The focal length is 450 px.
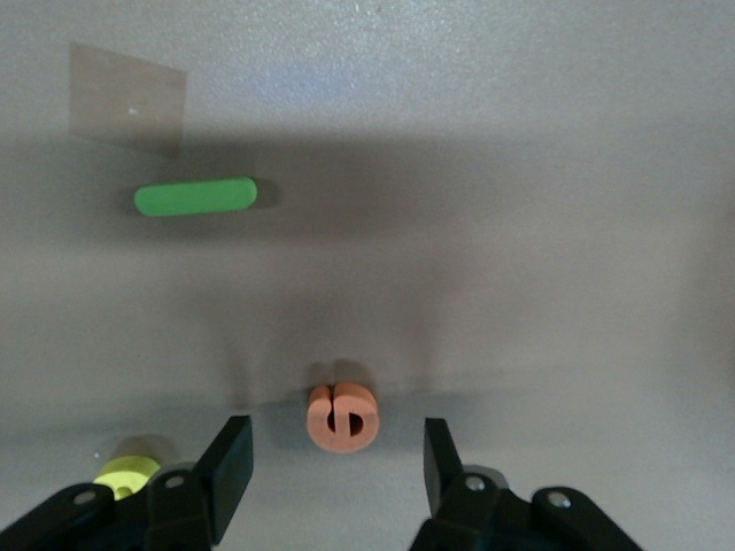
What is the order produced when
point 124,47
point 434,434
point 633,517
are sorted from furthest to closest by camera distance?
point 633,517
point 434,434
point 124,47

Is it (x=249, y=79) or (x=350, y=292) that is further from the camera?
(x=350, y=292)

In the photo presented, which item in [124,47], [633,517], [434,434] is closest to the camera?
[124,47]

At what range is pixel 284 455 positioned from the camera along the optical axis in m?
0.17

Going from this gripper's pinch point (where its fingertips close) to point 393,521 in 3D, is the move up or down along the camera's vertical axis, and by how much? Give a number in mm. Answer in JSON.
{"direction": "down", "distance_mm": 43}

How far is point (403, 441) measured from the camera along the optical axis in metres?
0.17

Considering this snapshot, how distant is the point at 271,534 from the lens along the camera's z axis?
18.3cm

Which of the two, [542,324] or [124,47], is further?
[542,324]

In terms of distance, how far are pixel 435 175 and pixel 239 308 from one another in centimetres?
7.6

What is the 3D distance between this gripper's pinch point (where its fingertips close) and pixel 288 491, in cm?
3.5

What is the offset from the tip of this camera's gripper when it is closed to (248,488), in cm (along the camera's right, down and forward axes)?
(-3.7, 2.3, 1.0)

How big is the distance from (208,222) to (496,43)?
3.85 inches

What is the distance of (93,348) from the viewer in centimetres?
14.8

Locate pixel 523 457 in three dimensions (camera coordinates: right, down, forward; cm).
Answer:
(6.1, 7.2, 17.6)

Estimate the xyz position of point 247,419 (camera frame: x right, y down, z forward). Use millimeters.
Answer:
(-42, 49, 152)

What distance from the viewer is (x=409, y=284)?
146 millimetres

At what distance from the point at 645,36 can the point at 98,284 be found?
179 millimetres

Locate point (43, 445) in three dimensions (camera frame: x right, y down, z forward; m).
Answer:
(-0.120, 0.062, 0.161)

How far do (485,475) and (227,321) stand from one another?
9.1 cm

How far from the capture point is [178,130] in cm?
12.5

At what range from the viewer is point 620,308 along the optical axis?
15.4 centimetres

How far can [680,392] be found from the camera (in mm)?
169

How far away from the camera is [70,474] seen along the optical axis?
6.55 inches

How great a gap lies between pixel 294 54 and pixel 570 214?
0.314 ft

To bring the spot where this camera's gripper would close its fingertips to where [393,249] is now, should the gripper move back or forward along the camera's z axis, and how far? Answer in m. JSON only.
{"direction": "back", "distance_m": 0.022}

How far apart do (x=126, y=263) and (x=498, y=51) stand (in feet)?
0.42

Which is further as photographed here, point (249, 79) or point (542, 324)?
point (542, 324)
